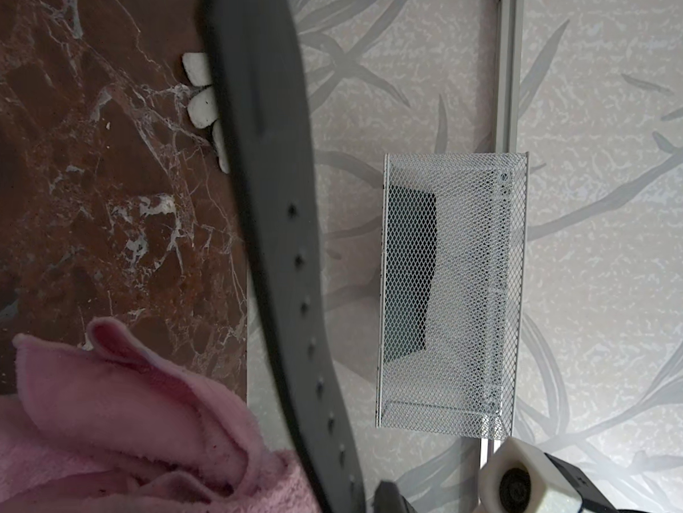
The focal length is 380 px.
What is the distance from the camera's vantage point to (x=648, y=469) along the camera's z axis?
21.01 inches

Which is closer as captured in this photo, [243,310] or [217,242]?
[217,242]

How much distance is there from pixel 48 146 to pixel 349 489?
1.012 ft

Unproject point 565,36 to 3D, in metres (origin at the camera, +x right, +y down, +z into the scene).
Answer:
(0.326, -0.297, 0.559)

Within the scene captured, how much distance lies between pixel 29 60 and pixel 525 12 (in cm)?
59.7

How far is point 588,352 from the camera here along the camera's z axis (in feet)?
1.816

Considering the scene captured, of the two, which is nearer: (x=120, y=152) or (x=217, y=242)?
(x=120, y=152)

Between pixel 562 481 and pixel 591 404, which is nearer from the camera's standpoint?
pixel 562 481

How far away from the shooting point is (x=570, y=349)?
0.559m

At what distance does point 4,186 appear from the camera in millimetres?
250

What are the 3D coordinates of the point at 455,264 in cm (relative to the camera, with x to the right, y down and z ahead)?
(17.5, 1.3, 57.2)

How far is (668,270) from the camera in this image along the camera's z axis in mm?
530

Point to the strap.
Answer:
[294, 277]

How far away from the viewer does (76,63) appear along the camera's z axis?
0.299m

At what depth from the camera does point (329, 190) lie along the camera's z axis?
2.088ft

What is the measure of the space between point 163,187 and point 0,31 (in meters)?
0.157

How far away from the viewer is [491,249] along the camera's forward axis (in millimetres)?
553

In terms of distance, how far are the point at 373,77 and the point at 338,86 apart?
5.7 cm
